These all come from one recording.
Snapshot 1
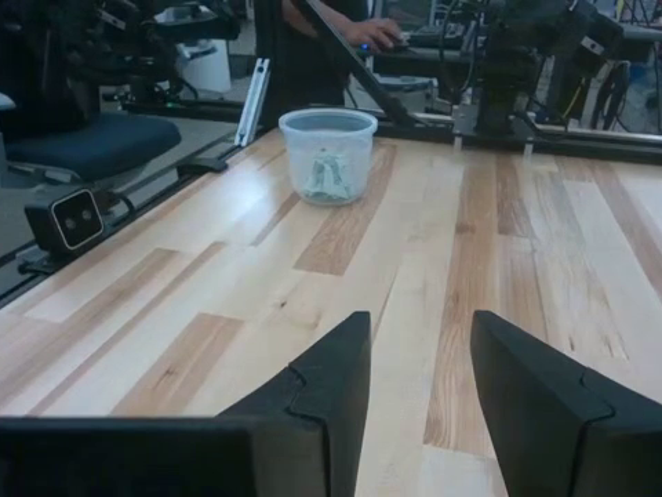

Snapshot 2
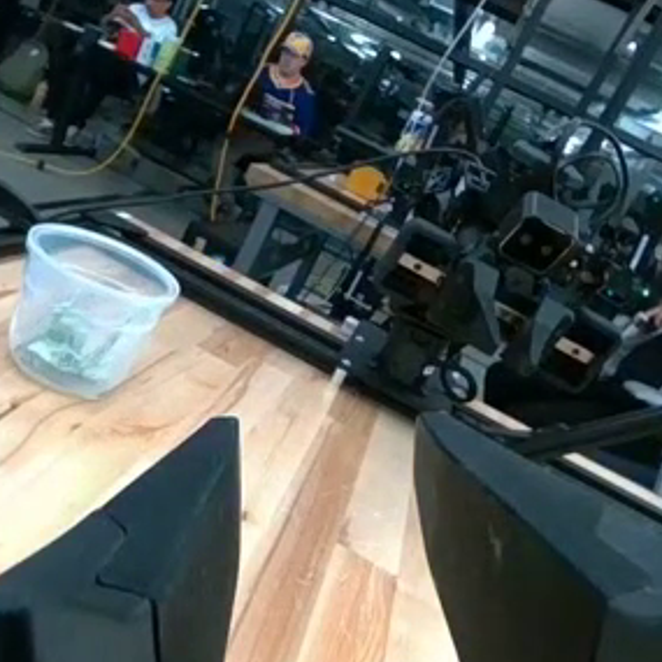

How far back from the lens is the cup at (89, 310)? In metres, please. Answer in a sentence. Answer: The cup at (89, 310) sits about 0.476 m away.
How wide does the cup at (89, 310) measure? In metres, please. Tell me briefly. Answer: Around 0.092 m, I'd say.
